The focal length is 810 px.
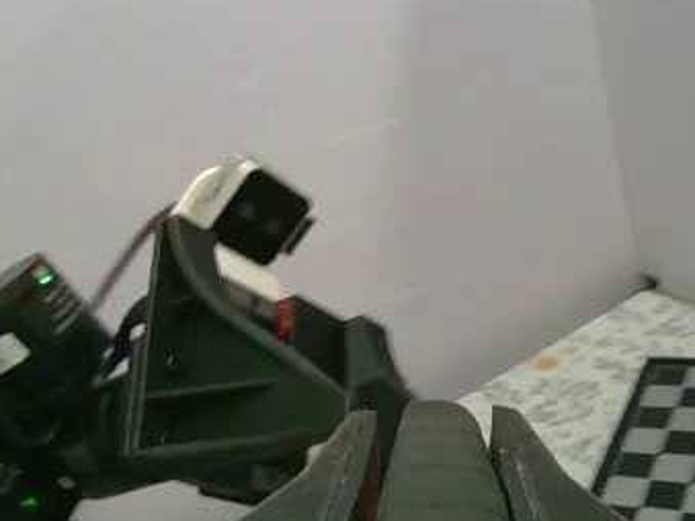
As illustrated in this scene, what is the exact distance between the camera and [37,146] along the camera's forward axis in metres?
0.731

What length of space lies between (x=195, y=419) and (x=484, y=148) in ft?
2.269

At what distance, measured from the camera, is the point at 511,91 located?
0.920 metres

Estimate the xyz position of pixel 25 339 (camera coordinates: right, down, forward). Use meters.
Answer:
(-0.137, 0.034, 0.360)

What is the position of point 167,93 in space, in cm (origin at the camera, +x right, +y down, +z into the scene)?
(-16.0, -15.0, 76.5)

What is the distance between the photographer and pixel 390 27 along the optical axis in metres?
0.843

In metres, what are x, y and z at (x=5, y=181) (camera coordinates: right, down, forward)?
(-0.288, -0.065, 0.726)

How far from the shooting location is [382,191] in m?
0.879

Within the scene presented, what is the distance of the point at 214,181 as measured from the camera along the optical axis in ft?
1.281

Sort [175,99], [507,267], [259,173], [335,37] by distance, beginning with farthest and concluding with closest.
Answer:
[507,267] → [335,37] → [175,99] → [259,173]

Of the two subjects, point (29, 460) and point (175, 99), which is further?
point (175, 99)

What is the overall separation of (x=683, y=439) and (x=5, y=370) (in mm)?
587

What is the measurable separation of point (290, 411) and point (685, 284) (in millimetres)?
845

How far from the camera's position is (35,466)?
392mm

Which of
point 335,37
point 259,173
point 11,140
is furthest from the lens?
point 335,37

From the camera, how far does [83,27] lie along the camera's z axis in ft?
2.383

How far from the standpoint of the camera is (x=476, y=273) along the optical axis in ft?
3.130

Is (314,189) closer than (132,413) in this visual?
No

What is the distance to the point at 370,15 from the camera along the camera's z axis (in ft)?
2.725

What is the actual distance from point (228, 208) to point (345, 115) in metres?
0.479

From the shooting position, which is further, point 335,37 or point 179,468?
point 335,37

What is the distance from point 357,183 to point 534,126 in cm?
23.6

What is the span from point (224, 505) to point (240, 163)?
58.9 cm
